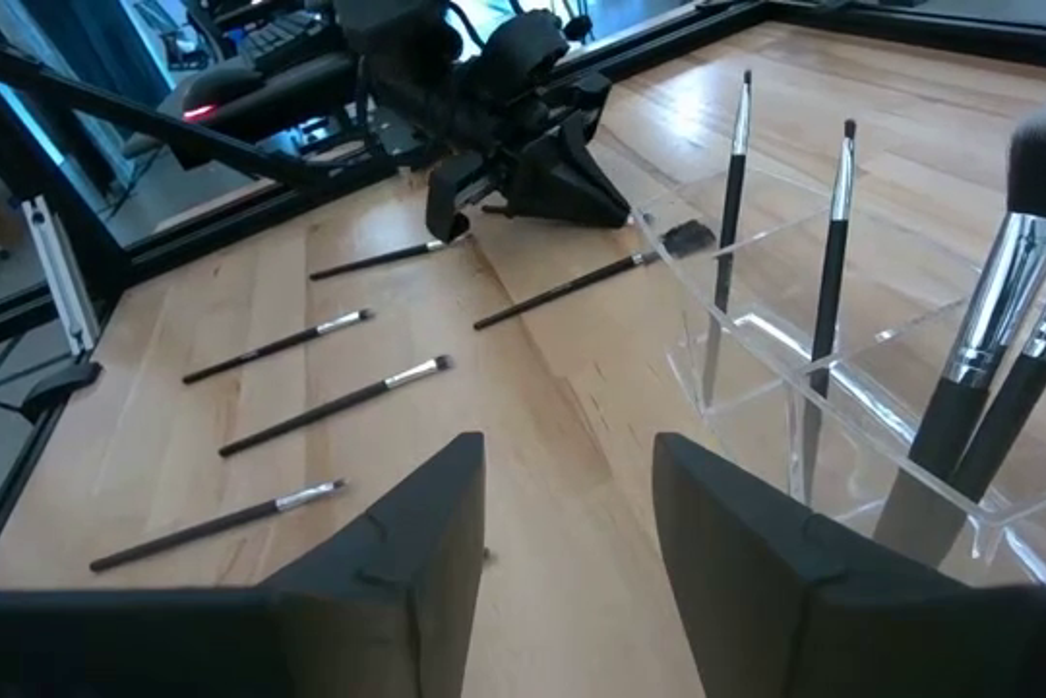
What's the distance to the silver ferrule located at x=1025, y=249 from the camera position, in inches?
The depth is 6.3 in.
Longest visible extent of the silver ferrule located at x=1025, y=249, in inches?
My estimate is 1.8 in.
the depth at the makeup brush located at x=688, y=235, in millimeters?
Close to 386 mm.
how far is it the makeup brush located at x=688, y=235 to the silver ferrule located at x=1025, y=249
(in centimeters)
approx 23.1 cm
